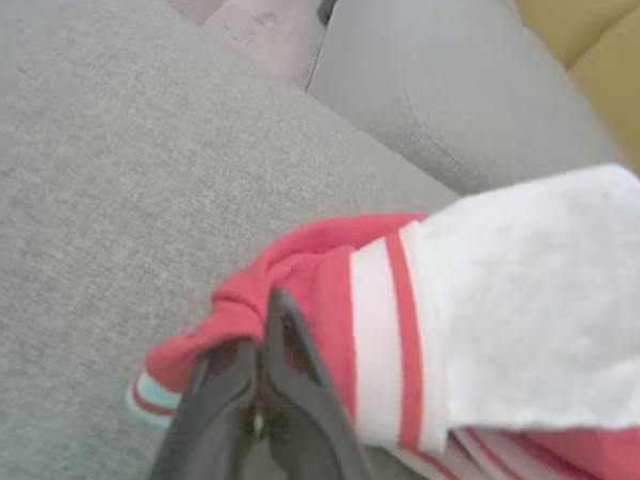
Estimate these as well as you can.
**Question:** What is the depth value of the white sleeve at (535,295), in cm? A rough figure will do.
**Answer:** About 14 centimetres.

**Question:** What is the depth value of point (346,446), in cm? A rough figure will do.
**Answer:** About 7 centimetres.

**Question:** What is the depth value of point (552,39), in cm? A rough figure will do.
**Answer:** About 165 centimetres.

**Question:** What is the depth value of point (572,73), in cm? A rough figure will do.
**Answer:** About 148 centimetres.

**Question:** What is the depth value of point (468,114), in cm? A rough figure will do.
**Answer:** About 59 centimetres.

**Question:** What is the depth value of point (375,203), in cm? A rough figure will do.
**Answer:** About 27 centimetres.

